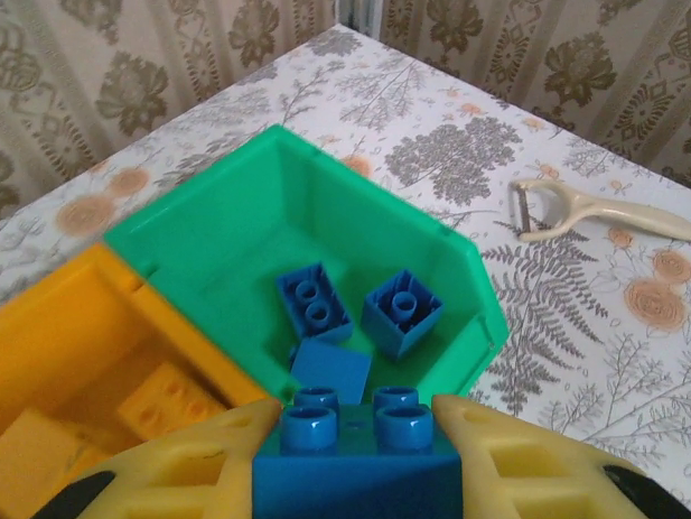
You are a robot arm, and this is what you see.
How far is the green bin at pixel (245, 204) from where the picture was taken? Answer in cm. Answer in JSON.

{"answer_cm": 27.1}

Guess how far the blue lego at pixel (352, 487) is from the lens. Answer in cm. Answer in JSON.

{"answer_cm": 6.4}

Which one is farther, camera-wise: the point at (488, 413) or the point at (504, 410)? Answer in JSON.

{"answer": "point at (504, 410)"}

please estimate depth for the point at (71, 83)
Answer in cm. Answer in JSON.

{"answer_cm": 32.3}

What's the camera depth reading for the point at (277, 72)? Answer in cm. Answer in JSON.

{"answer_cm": 43.1}

